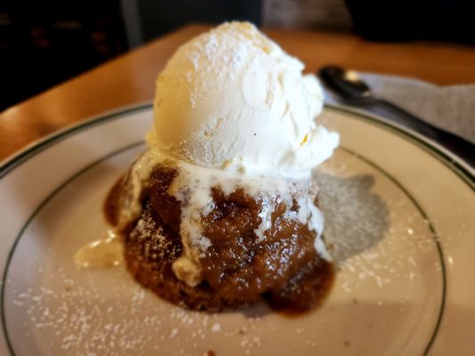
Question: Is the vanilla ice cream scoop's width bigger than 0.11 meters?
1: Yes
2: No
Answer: 2

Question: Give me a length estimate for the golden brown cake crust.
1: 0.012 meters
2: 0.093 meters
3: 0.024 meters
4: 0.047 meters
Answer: 2

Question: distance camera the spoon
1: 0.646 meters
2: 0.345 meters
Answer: 2

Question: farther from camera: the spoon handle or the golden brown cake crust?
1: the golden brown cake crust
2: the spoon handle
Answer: 2

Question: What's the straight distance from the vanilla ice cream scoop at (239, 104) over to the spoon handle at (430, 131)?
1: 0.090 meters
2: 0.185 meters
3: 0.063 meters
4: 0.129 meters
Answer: 4

